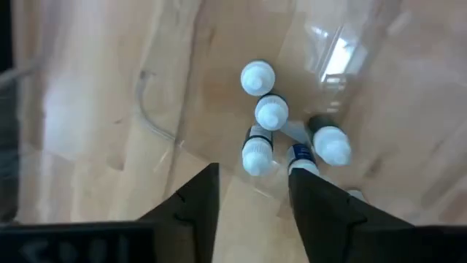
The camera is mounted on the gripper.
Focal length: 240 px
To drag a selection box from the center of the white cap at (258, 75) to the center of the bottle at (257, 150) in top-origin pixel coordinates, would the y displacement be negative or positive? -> positive
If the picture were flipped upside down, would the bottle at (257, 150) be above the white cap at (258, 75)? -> yes
